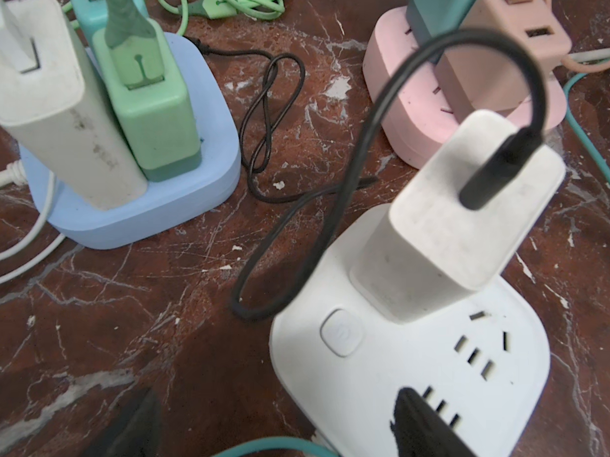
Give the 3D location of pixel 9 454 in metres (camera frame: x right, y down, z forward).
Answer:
(-0.125, 0.089, 0.133)

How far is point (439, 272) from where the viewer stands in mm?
93

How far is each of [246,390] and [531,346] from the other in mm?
123

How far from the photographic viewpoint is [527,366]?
144 millimetres

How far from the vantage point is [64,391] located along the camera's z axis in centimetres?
14.3

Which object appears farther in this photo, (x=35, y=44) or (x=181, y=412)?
(x=181, y=412)

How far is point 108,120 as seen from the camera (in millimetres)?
106

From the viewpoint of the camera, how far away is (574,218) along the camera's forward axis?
0.687 ft

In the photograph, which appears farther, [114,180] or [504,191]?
[114,180]

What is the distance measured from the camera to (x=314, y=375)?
0.434 ft

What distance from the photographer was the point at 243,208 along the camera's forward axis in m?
0.18

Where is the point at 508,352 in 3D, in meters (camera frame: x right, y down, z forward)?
(0.082, 0.047, 0.145)

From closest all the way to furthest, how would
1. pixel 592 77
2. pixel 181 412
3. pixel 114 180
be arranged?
pixel 114 180 < pixel 181 412 < pixel 592 77

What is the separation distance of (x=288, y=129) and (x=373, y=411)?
14.7 cm

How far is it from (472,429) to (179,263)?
143 millimetres

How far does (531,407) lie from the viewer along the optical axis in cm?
14.1

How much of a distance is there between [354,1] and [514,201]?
0.21 metres

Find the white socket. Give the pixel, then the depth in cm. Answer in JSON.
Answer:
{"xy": [396, 375], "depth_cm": 13.6}
